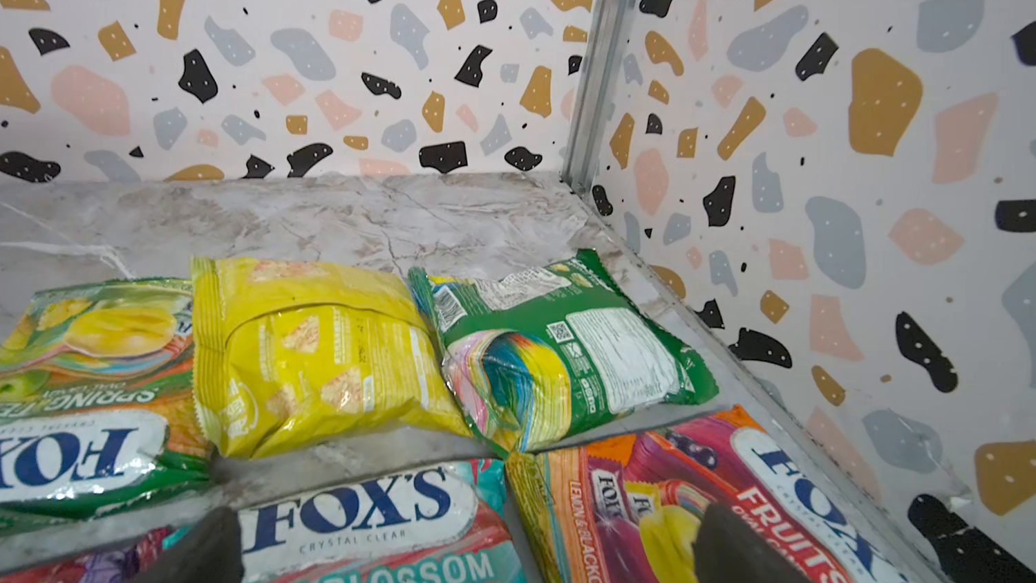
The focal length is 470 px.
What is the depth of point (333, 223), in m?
0.408
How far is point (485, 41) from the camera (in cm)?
49.8
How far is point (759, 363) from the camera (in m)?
0.366
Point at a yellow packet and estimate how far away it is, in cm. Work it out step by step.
Location: (316, 364)
Edges: (196, 358), (435, 353)
Span in pixels = √((435 - 196)² + (358 - 353)²) = 239 px
True span ≈ 11.1 cm
Distance = focal length · true span / span in pixels = 470 · 11.1 / 239 = 21.8 cm
